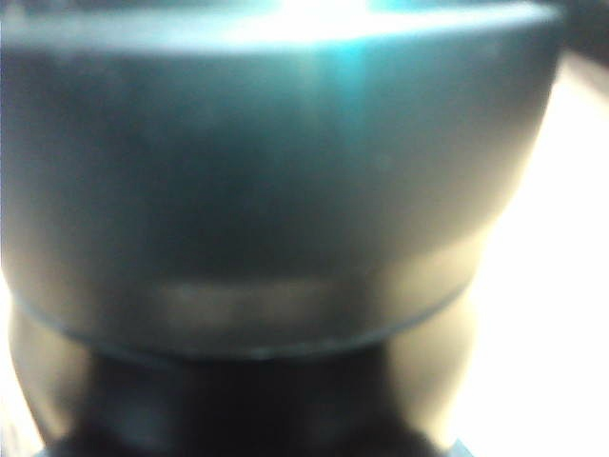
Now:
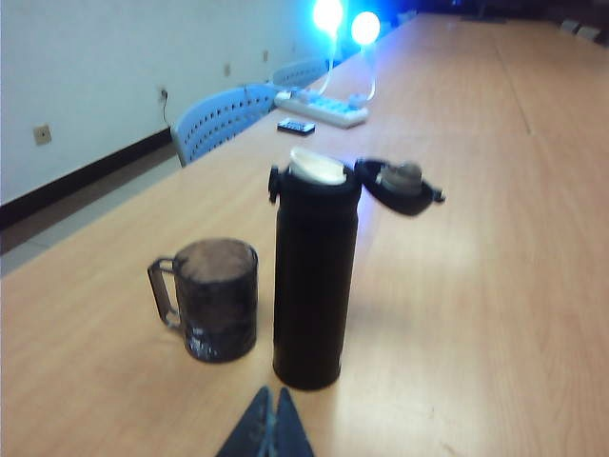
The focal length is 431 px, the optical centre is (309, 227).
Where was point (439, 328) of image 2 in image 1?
out of view
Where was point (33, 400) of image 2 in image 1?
out of view
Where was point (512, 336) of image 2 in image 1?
out of view
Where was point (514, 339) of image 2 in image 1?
out of view
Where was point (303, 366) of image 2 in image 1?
out of view
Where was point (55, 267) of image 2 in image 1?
out of view
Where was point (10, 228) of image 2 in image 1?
out of view
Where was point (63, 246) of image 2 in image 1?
out of view
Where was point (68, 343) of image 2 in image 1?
out of view
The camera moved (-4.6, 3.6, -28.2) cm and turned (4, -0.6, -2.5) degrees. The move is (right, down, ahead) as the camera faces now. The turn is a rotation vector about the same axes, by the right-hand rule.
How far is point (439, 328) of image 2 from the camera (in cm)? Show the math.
Same point in image 1: out of view, so can't triangulate
Depth ≈ 46.9 cm
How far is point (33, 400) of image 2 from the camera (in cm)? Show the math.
Same point in image 1: out of view, so can't triangulate
Depth ≈ 36.9 cm
